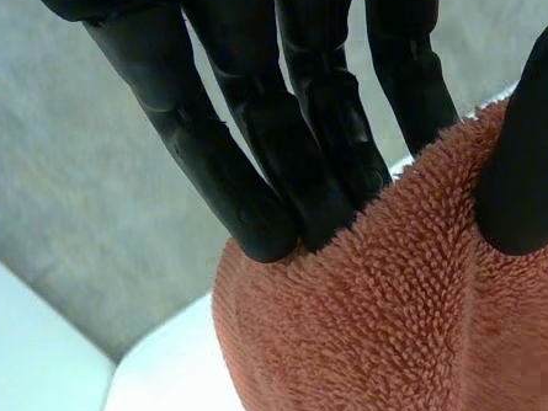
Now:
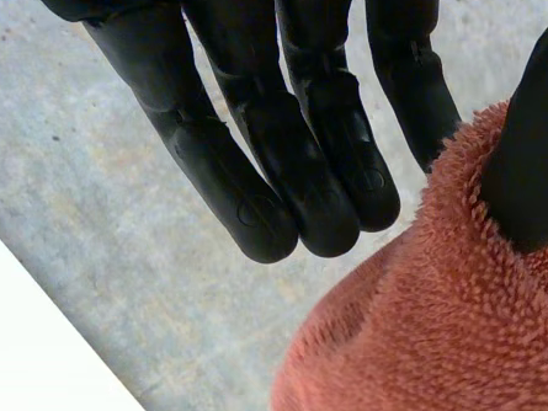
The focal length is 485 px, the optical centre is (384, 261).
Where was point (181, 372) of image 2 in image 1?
[80, 251]
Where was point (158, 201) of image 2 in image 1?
[9, 26]
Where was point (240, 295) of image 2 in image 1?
[142, 156]
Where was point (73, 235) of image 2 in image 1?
out of view
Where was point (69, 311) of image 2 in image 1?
out of view
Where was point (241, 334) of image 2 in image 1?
[150, 204]
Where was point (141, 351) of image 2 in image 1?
[23, 226]
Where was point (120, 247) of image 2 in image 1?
out of view
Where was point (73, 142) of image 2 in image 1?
out of view
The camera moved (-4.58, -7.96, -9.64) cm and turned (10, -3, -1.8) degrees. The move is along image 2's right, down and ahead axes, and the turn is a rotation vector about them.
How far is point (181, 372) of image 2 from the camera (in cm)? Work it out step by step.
Same point in image 1: (80, 251)
Lens distortion: small
With the camera's turn undone = (80, 251) rotated by (-10, 3, 1.8) degrees = (111, 326)
Parallax in x = 111 - 181 = -70 px
Pixels from centre = 111 - 384 = -273 px
Depth = (focal length × move right - pixels from centre × move ahead) / parallax = (485 × (-4.58) - (-273) × (-9.64)) / (-70) = (-2221.3 - 2631.72) / (-70) = -4853.02 / (-70) = 69.3 cm
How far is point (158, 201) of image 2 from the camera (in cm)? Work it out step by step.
Same point in image 1: (9, 26)
Lens distortion: small
With the camera's turn undone = (9, 26) rotated by (-10, 3, 1.8) degrees = (76, 120)
Parallax in x = 76 - 158 = -82 px
Pixels from centre = 76 - 384 = -308 px
Depth = (focal length × move right - pixels from centre × move ahead) / parallax = (485 × (-4.58) - (-308) × (-9.64)) / (-82) = (-2221.3 - 2969.12) / (-82) = -5190.42 / (-82) = 63.3 cm
